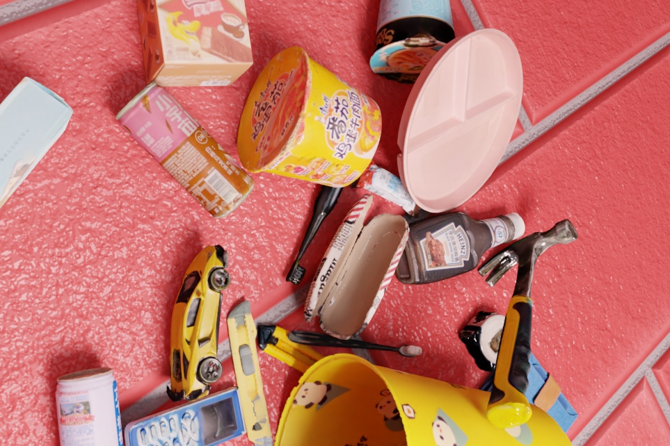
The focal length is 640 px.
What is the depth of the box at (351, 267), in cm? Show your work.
Opposite edges: (385, 213), (326, 334)
Real span ≈ 15.1 cm
Span in pixels = √((385 − 326)² + (334 − 213)²) = 135 px
Depth = focal length × real span / span in pixels = 640 × 15.1 / 135 = 71.6 cm
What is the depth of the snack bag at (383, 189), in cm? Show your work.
Opposite edges: (358, 179), (417, 209)
Real span ≈ 8.1 cm
Span in pixels = √((417 − 358)² + (209 − 179)²) = 66 px
Depth = focal length × real span / span in pixels = 640 × 8.1 / 66 = 78.5 cm
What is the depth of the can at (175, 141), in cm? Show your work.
Opposite edges: (133, 97), (239, 205)
Real span ≈ 15.5 cm
Span in pixels = √((239 − 133)² + (205 − 97)²) = 151 px
Depth = focal length × real span / span in pixels = 640 × 15.5 / 151 = 65.7 cm
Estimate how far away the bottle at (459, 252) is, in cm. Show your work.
Opposite edges: (400, 257), (525, 225)
Real span ≈ 16.3 cm
Span in pixels = √((525 − 400)² + (257 − 225)²) = 129 px
Depth = focal length × real span / span in pixels = 640 × 16.3 / 129 = 80.9 cm
